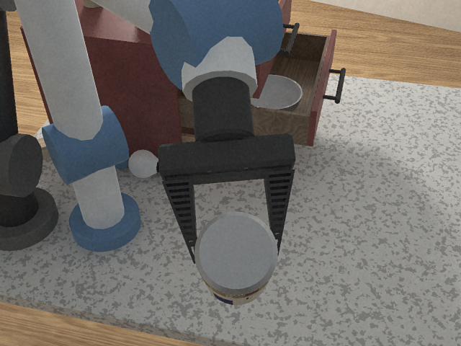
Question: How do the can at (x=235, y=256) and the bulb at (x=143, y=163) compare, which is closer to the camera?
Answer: the can

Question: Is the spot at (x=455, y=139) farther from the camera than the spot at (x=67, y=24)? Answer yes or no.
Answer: yes

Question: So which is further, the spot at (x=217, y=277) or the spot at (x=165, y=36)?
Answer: the spot at (x=165, y=36)

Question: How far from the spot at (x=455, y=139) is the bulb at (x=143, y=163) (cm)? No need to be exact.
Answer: approx. 69 centimeters

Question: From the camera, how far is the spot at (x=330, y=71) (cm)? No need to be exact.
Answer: approx. 110 centimeters

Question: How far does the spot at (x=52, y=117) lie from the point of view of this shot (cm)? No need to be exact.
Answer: approx. 77 centimeters

